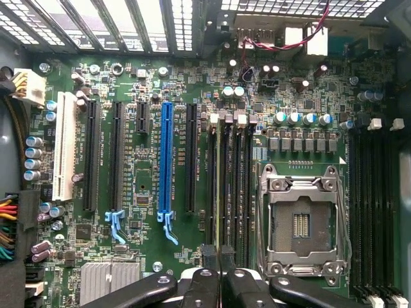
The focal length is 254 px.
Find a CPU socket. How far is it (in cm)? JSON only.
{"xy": [300, 222], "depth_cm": 21.6}
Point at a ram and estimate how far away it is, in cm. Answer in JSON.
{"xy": [219, 186], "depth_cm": 21.3}
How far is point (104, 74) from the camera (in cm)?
21.6
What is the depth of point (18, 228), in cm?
18.2
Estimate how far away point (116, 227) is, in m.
0.199
